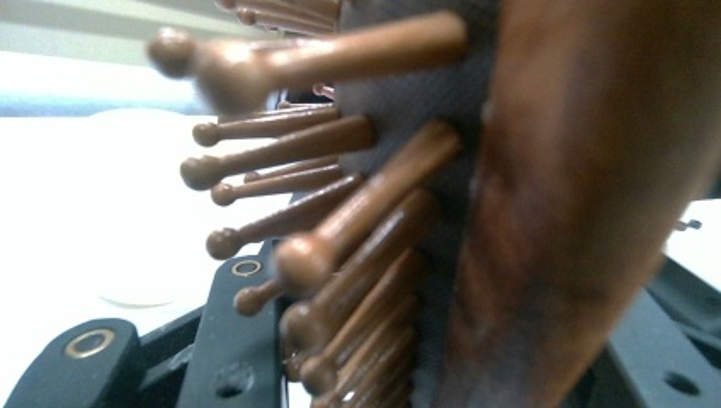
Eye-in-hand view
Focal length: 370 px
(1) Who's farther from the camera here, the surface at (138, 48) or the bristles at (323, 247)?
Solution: The surface at (138, 48), I'd say.
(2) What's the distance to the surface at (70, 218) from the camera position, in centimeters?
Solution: The camera is 27.1 cm from the surface at (70, 218).
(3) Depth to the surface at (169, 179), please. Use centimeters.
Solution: Looks like 35.3 cm.
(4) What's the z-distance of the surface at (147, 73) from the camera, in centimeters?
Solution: 140.0 cm from the camera.
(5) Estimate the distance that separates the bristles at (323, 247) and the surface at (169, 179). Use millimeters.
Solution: ~357 mm
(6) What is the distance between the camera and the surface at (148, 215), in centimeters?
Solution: The camera is 30.4 cm from the surface at (148, 215).
